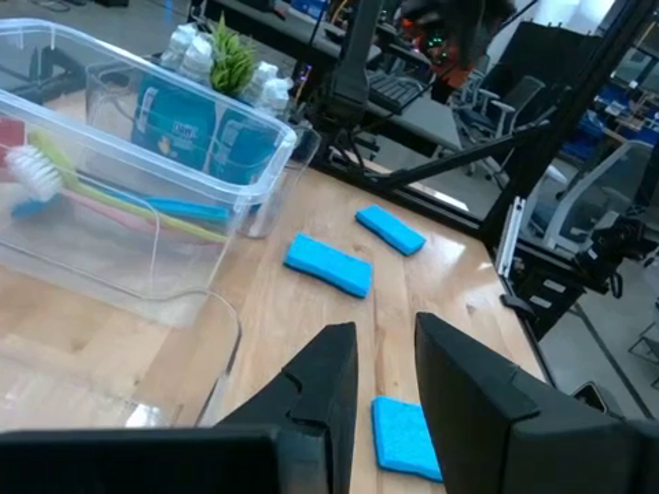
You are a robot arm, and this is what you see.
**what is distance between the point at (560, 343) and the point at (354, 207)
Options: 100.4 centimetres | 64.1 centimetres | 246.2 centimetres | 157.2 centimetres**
246.2 centimetres

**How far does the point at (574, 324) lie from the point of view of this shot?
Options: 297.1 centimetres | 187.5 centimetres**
297.1 centimetres

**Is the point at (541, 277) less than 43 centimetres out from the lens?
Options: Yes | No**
No

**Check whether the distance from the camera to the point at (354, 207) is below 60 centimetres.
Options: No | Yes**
No

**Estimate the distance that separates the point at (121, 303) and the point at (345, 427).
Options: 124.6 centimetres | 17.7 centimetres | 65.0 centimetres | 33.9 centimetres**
33.9 centimetres

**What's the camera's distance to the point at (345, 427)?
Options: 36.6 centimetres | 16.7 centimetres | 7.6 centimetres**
7.6 centimetres

